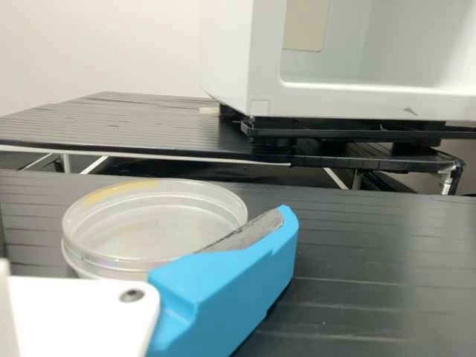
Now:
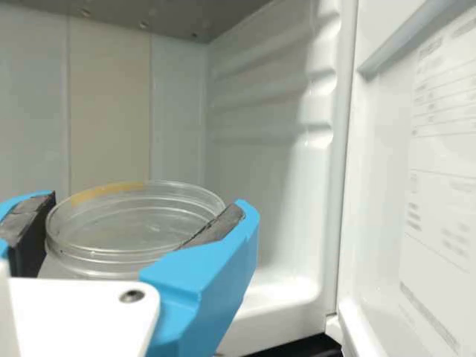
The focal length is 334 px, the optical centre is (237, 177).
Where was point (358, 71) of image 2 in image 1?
out of view
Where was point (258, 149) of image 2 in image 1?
out of view
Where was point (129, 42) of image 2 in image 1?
out of view
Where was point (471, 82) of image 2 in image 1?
out of view
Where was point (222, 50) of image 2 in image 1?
out of view
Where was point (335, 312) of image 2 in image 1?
out of view
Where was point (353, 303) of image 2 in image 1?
out of view
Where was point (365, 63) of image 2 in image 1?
out of view
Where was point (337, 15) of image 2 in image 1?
out of view
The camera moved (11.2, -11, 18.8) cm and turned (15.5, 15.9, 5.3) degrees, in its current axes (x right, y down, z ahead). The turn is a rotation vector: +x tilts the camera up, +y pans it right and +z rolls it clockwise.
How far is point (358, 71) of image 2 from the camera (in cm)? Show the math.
Same point in image 1: out of view, so can't triangulate
Depth ~ 26.7 cm
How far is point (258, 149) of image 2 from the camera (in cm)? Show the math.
Same point in image 1: out of view, so can't triangulate
Depth ~ 38.1 cm
